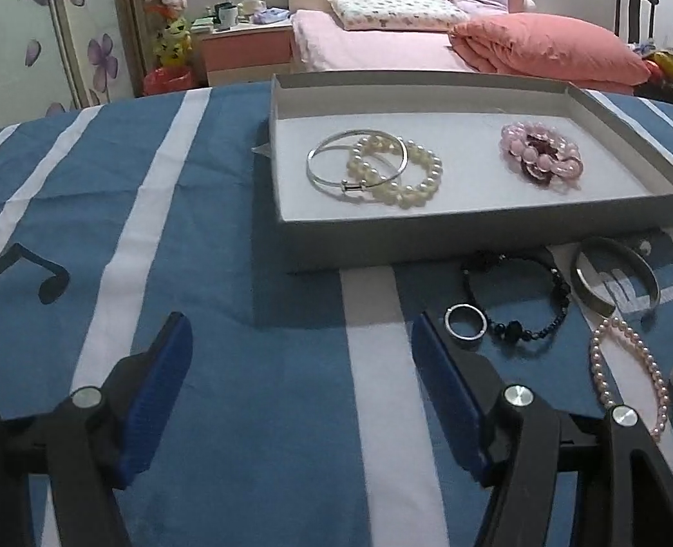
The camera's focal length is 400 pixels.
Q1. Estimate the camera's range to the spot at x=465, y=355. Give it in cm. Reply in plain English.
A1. From the viewpoint of this photo, the spot at x=465, y=355 is 9.3 cm away.

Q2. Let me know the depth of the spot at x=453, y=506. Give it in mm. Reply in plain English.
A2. In camera coordinates, the spot at x=453, y=506 has a depth of 128 mm.

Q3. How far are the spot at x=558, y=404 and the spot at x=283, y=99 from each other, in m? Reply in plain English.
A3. The estimated distance from the spot at x=283, y=99 to the spot at x=558, y=404 is 0.310 m.

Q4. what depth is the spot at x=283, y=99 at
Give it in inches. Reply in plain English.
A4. Measured from the camera, the spot at x=283, y=99 is 12.7 in away.

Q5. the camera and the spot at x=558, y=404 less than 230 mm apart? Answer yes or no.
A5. Yes.

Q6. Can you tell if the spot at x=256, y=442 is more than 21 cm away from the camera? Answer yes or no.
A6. No.

